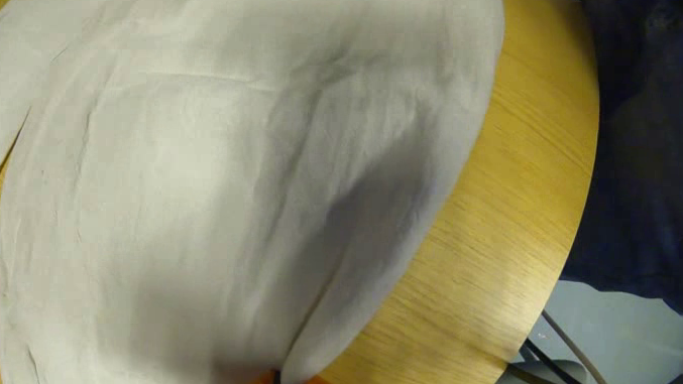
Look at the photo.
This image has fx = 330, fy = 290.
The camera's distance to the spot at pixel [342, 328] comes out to 12.2 cm.
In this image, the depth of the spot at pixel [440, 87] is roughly 13.6 cm.
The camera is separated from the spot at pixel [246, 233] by 12.3 cm.
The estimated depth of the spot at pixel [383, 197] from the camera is 13.0 cm.
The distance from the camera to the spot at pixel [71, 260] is 11.4 cm.
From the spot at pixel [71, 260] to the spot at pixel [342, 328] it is 13.7 cm.
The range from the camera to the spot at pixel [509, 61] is 14.7 cm.
